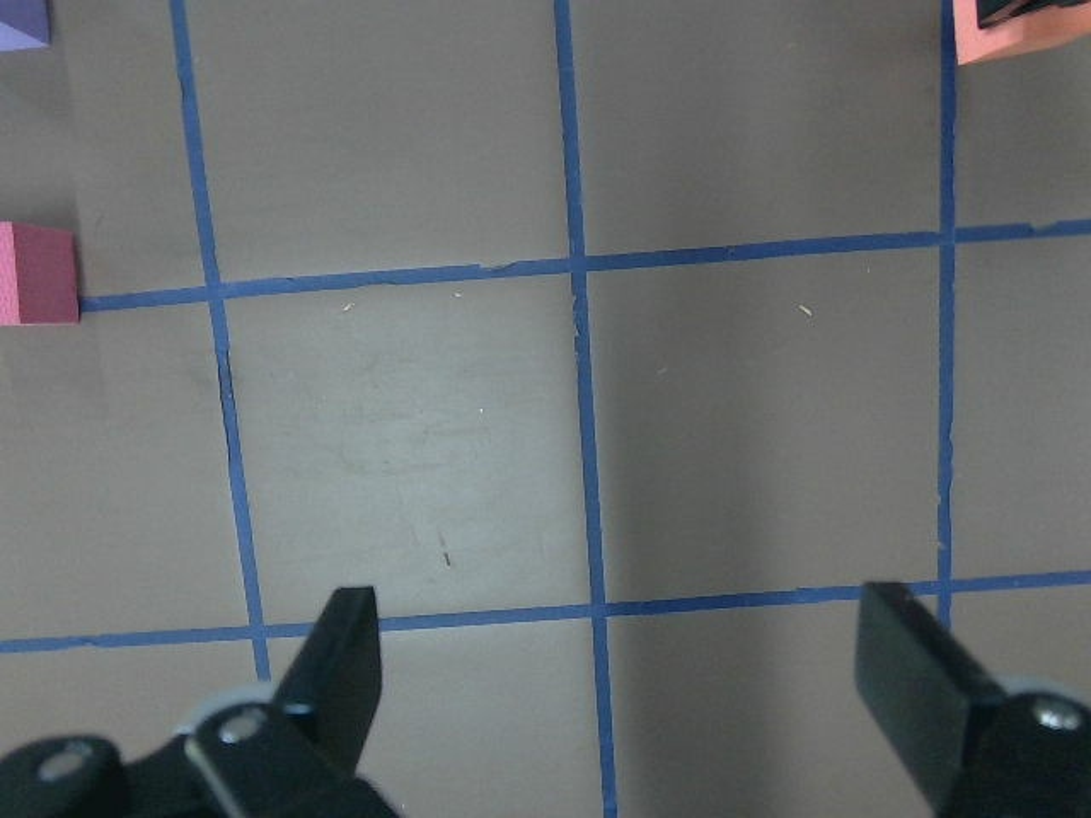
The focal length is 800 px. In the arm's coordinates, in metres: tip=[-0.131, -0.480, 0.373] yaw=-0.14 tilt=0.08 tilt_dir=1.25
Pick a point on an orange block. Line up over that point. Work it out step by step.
Orange block: pixel (1050, 26)
Spot straight below the gripper: (582, 390)
Offset right in the image ≈ 0.203 m
Offset up in the image ≈ 0.175 m
Image right, in the arm's axes = (cos(yaw), sin(yaw)) = (cos(-0.14), sin(-0.14)) = (0.990, -0.140)
Image up, in the arm's axes = (-sin(yaw), cos(yaw)) = (0.140, 0.990)
Move = offset right · image right + offset up · image up = 0.203 · (0.990, -0.140) + 0.175 · (0.140, 0.990) = (0.225, 0.145) m
Goal = tip + move = (-0.131, -0.480) + (0.225, 0.145) = (0.094, -0.335) m
Distance to move = √(0.225² + 0.145²) = 0.268 m
Lined up already (within 0.02 m)? 0.268 ≥ 0.02, so no
